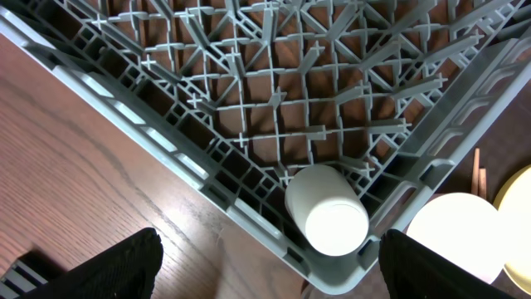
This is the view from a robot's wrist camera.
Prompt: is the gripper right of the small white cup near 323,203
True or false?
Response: False.

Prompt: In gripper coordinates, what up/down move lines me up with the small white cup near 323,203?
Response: 2.8 inches down.

